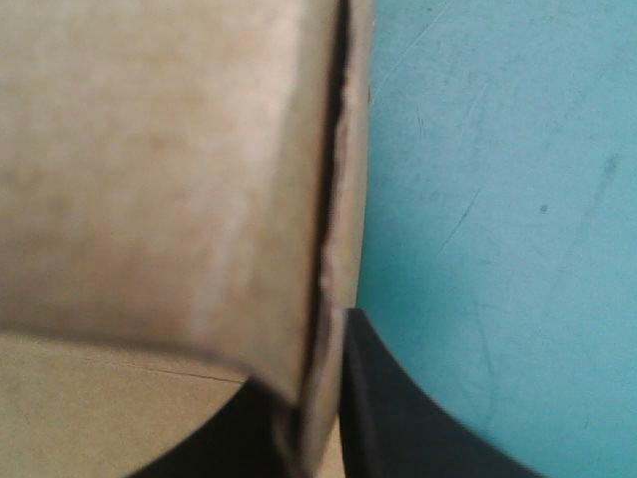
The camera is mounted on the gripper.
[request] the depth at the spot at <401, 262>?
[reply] Close to 25.5 cm.
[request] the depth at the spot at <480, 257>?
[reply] Close to 24.9 cm.
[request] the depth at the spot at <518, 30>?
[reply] Close to 24.3 cm.
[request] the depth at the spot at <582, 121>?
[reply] Close to 24.0 cm.
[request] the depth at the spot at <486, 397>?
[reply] Close to 25.0 cm.
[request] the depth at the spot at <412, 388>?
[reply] Close to 8.6 cm.
